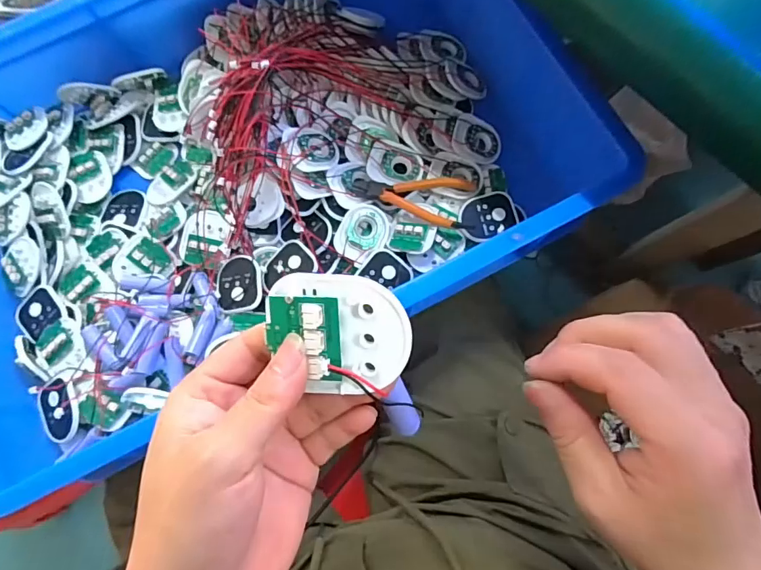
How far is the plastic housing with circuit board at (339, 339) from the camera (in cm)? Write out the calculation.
Edge pixels: (265, 333), (412, 333)
True size across the view ≈ 5.7 cm
Size in pixels = 412 − 265 = 147 px
Focal length ≈ 470 px
Distance from the camera = focal length × true size ÷ size in pixels = 470 × 5.7 ÷ 147 = 18.2 cm
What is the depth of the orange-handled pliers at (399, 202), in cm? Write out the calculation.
Edge pixels: (352, 189), (474, 189)
True size across the view ≈ 12.4 cm
Size in pixels = 474 − 352 = 122 px
Distance from the camera = focal length × true size ÷ size in pixels = 470 × 12.4 ÷ 122 = 47.8 cm
